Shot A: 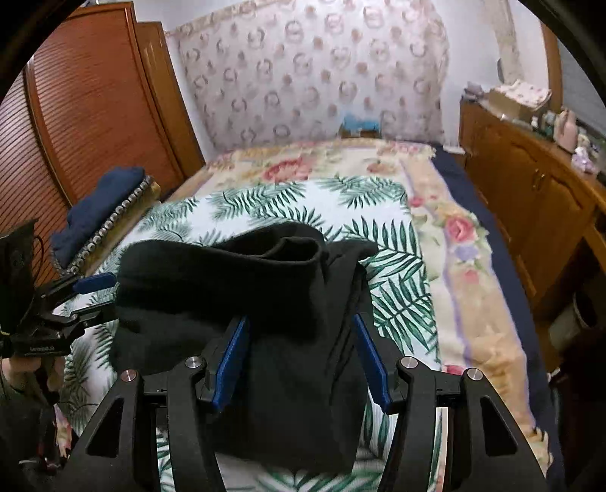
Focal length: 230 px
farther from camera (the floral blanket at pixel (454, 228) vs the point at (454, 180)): the point at (454, 180)
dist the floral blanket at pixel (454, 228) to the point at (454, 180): 36.9 centimetres
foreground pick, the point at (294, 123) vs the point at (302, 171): the point at (302, 171)
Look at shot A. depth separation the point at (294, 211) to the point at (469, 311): 7.6 centimetres
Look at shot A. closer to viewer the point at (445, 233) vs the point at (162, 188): the point at (445, 233)
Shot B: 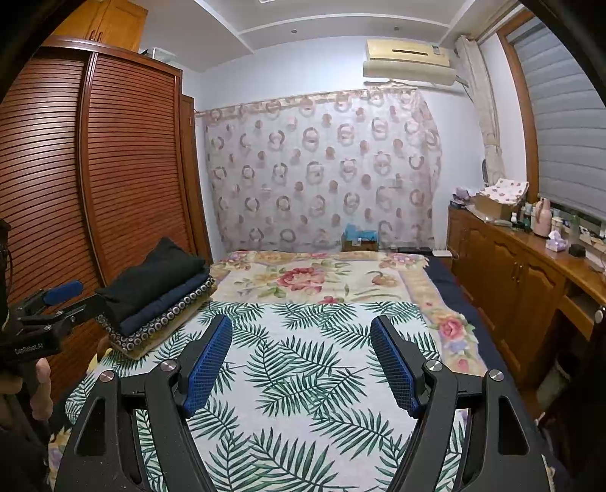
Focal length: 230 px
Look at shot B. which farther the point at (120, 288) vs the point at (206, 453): the point at (120, 288)
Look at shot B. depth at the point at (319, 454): 18.8 centimetres
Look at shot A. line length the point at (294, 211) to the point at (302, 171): 79.6 centimetres
